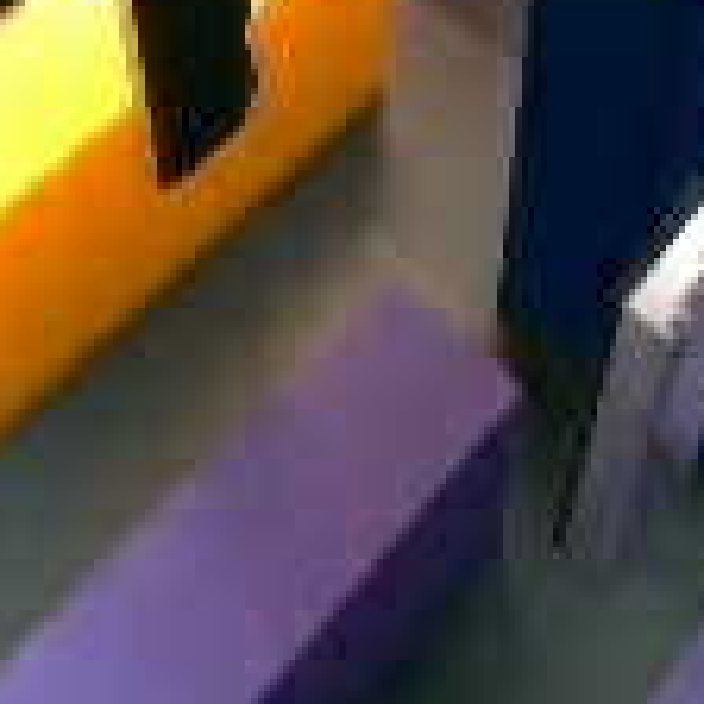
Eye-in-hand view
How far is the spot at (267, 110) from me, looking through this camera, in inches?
8.8 inches
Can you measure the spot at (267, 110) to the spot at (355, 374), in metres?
0.072 metres
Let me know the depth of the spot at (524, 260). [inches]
8.0 inches
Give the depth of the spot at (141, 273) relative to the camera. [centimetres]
21.3 centimetres
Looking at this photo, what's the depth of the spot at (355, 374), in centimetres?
16.8 centimetres
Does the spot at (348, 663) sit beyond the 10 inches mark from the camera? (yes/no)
no
